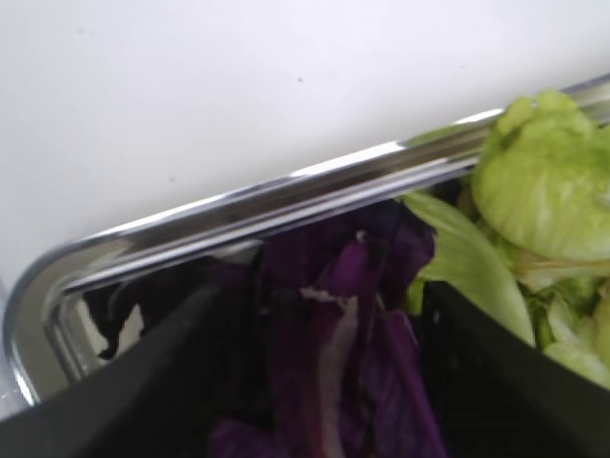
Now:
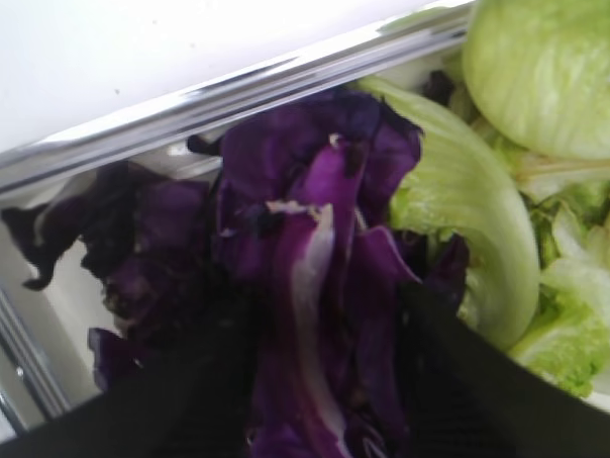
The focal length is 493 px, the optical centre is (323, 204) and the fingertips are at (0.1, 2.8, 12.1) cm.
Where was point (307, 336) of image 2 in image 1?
[329, 411]
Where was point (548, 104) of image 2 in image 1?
[543, 219]
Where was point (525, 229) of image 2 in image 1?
[523, 317]
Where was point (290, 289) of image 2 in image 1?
[317, 369]
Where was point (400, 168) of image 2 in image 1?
[416, 262]
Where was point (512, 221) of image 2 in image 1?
[512, 311]
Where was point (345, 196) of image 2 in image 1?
[368, 286]
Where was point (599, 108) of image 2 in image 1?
[586, 221]
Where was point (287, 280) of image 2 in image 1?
[315, 360]
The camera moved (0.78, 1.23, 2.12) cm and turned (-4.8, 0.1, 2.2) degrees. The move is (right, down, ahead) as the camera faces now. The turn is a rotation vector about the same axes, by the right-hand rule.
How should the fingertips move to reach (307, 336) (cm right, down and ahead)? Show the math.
Same point in image 1: (329, 411)
Lens distortion: small
Without the rotation = (329, 411) rotated by (4.8, -0.1, -2.2) degrees = (335, 364)
Disparity in x = 335 - 307 = 28 px
Pixels from centre = 335 - 323 = 12 px
Depth = (focal length * move right - pixels from centre * move ahead) / disparity = (493 * 0.78 - 12 * 2.12) / 28 = (384.54 - 25.44) / 28 = 359.1 / 28 = 12.8 cm
Right of the camera = (x - centre x) * depth / focal length = (307 - 323) * 12.8 / 493 = -0.4 cm
Down from the camera = (y - centre y) * depth / focal length = (336 - 204) * 12.8 / 493 = 3.4 cm
From the fingertips = (right, down, depth) - fingertips = (-0.4, 3.4, 12.8) - (0.1, 2.8, 12.1) = (-0.5, 0.6, 0.7) cm
Between the fingers? maybe
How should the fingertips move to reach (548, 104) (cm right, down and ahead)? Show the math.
Same point in image 1: (543, 219)
Lens distortion: small
Without the rotation = (543, 219) rotated by (4.8, -0.1, -2.2) degrees = (542, 169)
Disparity in y = 169 - 104 = 65 px
Pixels from centre = 169 - 204 = -35 px
Depth = (focal length * move down - pixels from centre * move ahead) / disparity = (493 * 1.23 - (-35) * 2.12) / 65 = (606.39 - (-74.2)) / 65 = 680.59 / 65 = 10.5 cm
Right of the camera = (x - centre x) * depth / focal length = (548 - 323) * 10.5 / 493 = 4.8 cm
Down from the camera = (y - centre y) * depth / focal length = (104 - 204) * 10.5 / 493 = -2.1 cm
From the fingertips = (right, down, depth) - fingertips = (4.8, -2.1, 10.5) - (0.1, 2.8, 12.1) = (4.7, -4.9, -1.6) cm
Between the fingers? no
